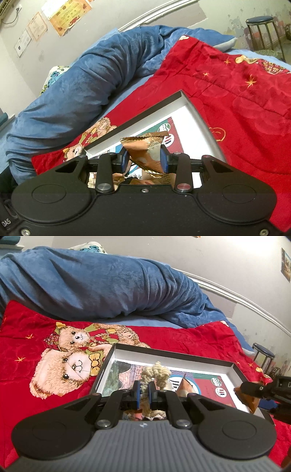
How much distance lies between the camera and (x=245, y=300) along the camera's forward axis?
1032 millimetres

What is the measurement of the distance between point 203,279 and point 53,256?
3.613ft

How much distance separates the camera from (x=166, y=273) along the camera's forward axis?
52.9cm

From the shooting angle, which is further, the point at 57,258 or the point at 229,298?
the point at 229,298

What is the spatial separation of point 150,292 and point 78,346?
1.255 feet

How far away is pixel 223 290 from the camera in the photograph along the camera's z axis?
1.002 m

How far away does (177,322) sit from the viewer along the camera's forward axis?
0.698 metres

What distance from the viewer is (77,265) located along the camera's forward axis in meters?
0.374

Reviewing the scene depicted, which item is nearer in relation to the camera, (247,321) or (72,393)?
(72,393)

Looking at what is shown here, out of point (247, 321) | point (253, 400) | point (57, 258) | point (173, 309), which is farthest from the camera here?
point (247, 321)

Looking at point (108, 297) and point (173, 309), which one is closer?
point (108, 297)

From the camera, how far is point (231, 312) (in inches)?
43.01

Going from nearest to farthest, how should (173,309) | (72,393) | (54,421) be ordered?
(54,421)
(72,393)
(173,309)

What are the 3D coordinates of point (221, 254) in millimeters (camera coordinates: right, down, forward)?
(700, -887, 843)

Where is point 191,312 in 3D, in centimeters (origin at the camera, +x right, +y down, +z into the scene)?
(27.2, -22.6, 71.4)

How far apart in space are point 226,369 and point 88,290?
51.4cm

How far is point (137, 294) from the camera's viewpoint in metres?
0.519

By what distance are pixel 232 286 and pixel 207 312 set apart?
663 millimetres

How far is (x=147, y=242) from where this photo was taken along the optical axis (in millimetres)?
835

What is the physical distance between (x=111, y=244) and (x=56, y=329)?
935 mm

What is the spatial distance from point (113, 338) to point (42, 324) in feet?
0.831

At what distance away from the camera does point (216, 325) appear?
0.577m

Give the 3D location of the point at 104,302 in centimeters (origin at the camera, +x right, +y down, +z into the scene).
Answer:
(-14.7, -18.6, 47.1)
